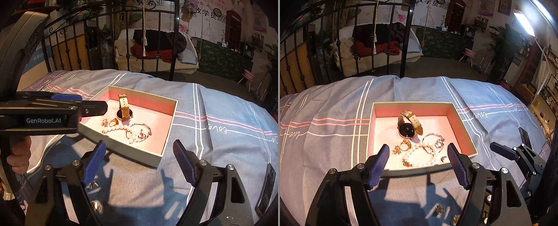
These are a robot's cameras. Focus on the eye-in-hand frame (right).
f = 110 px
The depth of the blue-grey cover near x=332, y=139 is 18.2 centimetres.
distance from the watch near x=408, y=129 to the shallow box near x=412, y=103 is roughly 6.0 centimetres
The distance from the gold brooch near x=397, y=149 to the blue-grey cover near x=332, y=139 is 15.9 centimetres.
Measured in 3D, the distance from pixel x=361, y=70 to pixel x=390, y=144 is 109.0 centimetres.
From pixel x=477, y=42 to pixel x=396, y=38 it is 253.5 centimetres.
